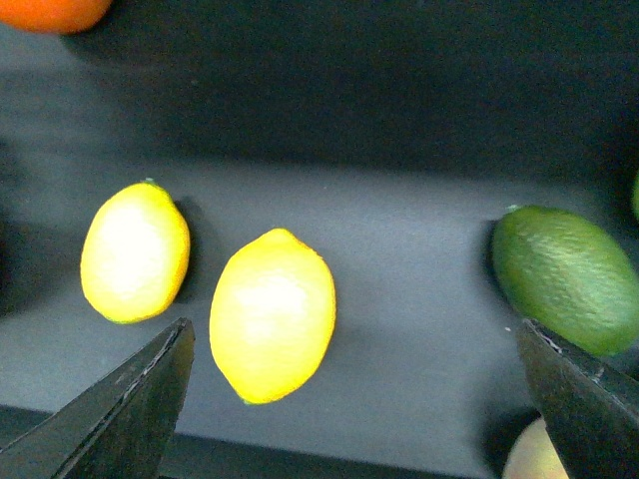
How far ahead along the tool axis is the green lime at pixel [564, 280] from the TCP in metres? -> Roughly 0.077m.
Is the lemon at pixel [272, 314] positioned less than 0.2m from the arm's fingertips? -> yes
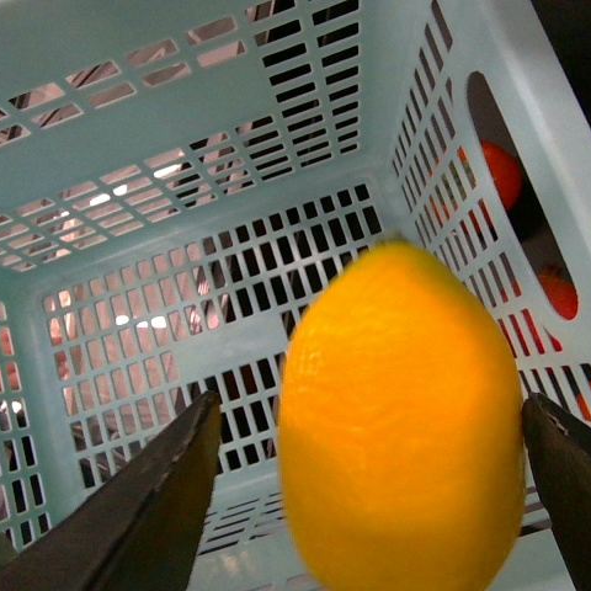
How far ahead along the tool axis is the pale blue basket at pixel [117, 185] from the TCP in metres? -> Roughly 0.233m.
